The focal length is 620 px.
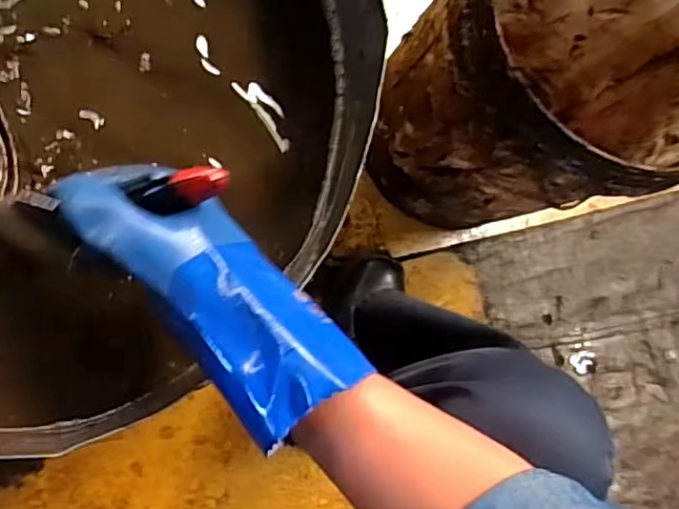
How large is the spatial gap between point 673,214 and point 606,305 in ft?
0.48

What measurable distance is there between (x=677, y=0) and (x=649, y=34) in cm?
4.2

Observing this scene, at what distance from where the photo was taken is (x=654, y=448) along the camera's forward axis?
2.894ft

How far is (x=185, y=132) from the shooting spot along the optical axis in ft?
1.61

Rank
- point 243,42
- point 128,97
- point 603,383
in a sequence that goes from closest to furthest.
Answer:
point 128,97
point 243,42
point 603,383

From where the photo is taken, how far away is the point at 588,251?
0.92 metres

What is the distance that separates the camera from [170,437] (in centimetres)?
71.6

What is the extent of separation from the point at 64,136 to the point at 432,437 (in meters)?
0.34

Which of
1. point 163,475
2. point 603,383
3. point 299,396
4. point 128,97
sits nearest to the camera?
point 299,396

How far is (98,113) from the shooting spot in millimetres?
462

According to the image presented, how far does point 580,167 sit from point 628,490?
0.49 metres

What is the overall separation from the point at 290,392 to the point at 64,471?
498mm

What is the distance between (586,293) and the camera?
2.958 feet

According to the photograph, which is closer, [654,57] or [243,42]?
[243,42]

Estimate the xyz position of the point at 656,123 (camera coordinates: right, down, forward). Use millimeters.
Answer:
(313, -130, 759)

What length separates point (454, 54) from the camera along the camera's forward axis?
621mm

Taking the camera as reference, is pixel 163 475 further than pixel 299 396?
Yes

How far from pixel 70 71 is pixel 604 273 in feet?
2.37

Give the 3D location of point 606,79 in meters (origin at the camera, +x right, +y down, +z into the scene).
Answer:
(0.291, -0.197, 0.837)

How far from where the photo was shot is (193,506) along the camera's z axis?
727 millimetres

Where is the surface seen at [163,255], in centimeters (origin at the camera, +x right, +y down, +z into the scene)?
(-10.2, 0.1, 34.5)

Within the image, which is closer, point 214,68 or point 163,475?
point 214,68

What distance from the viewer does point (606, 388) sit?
89.2 cm
